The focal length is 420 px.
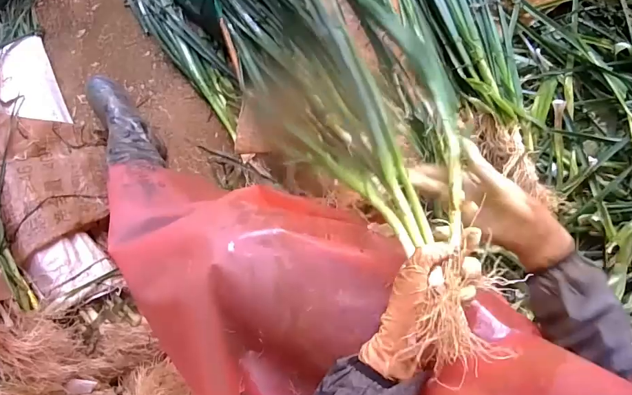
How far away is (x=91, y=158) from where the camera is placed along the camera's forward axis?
0.759 m

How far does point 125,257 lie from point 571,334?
0.487 m

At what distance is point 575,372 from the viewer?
25.6 cm

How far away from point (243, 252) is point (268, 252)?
24mm

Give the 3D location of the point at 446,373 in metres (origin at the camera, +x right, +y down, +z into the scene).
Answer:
(0.113, 0.152, 0.331)

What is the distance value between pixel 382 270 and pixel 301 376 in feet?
0.474

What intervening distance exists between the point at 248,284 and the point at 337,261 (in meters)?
0.089

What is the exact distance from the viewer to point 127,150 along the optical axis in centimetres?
65.1

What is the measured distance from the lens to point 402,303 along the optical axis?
1.190ft

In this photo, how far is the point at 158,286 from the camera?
417 mm

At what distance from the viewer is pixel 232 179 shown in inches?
31.56

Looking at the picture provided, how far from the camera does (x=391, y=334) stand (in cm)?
36.1

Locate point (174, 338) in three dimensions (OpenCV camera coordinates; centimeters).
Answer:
(-15.5, 14.6, 41.8)

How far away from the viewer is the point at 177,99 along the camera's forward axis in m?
0.817

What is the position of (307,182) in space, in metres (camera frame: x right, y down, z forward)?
(-0.015, -0.025, 0.713)

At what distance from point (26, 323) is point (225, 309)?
0.316 m

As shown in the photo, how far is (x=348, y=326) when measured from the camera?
38.9 cm
